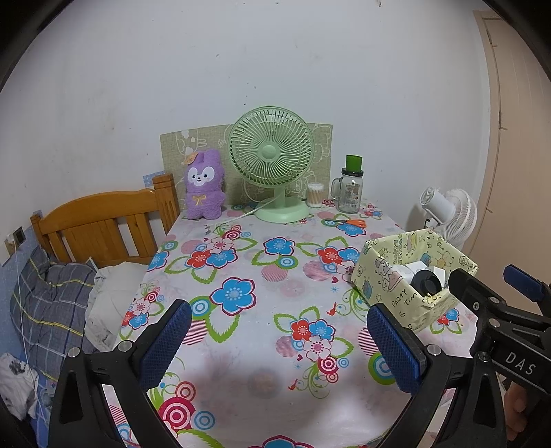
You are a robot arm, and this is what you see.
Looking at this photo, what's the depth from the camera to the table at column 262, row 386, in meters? 0.226
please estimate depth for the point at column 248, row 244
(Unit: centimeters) 51.7
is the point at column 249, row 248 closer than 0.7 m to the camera yes
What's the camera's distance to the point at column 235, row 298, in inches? 14.4
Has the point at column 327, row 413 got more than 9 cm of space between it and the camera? yes
